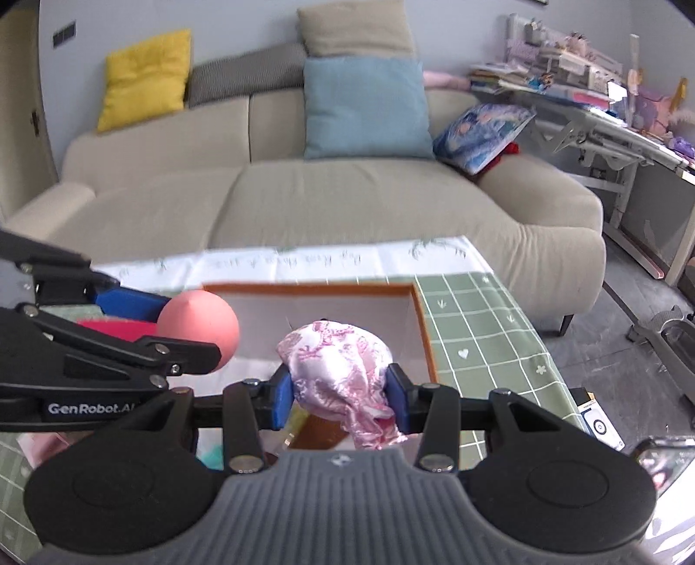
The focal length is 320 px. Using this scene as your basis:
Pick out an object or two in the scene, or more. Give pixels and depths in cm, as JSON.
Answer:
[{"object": "pink satin pouch", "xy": [339, 370], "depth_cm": 11.6}, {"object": "box", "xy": [304, 288], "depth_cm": 30.1}, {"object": "green checked cloth", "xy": [478, 322], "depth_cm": 41.7}, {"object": "ball", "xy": [200, 322], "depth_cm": 16.3}, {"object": "beige sofa", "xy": [347, 196], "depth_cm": 73.5}]

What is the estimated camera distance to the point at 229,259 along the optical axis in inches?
21.73

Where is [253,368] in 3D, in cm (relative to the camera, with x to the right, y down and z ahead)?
(-10.3, 8.6, 35.7)

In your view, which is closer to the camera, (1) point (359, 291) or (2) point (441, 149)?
(1) point (359, 291)

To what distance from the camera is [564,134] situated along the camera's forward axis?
0.89 metres

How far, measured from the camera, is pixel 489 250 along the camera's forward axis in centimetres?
64.8

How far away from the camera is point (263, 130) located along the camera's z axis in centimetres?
105.9

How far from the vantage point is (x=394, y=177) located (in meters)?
0.83

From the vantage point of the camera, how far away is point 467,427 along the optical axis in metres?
0.09

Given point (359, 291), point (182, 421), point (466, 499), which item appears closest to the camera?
point (466, 499)

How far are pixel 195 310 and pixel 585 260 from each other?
88.7 cm

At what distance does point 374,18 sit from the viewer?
36.39 inches

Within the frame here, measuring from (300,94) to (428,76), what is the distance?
0.52m

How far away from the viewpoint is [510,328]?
1.321ft

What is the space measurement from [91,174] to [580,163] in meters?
2.32

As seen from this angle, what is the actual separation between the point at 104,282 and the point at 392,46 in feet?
4.32

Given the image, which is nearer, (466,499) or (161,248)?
(466,499)

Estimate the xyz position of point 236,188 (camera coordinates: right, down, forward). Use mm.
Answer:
(-292, -285, 821)
